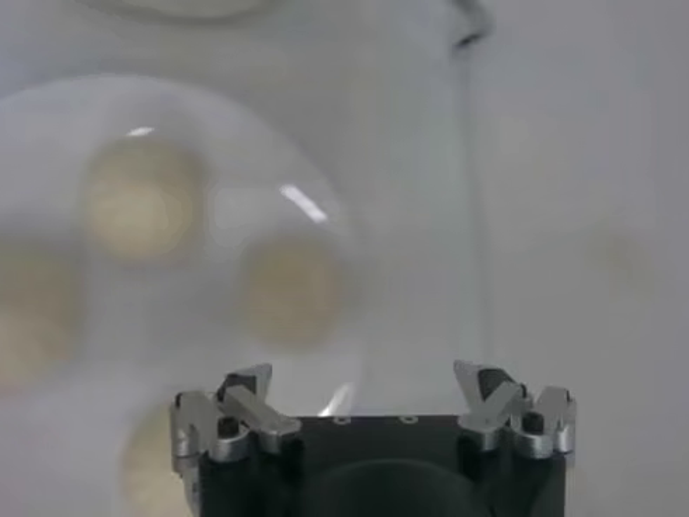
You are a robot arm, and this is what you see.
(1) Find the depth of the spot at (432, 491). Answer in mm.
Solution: The camera sees the spot at (432, 491) at a depth of 129 mm.
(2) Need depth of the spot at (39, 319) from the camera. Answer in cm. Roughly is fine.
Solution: The depth of the spot at (39, 319) is 29 cm.
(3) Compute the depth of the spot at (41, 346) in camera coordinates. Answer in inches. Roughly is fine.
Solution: Relative to the camera, the spot at (41, 346) sits at a depth of 11 in.
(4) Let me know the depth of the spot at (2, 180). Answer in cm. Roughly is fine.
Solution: The spot at (2, 180) appears at a camera distance of 29 cm.
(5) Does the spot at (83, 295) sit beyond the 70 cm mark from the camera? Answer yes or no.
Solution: No
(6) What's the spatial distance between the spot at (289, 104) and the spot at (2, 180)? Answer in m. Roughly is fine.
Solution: The 3D distance between the spot at (289, 104) and the spot at (2, 180) comes to 0.24 m.
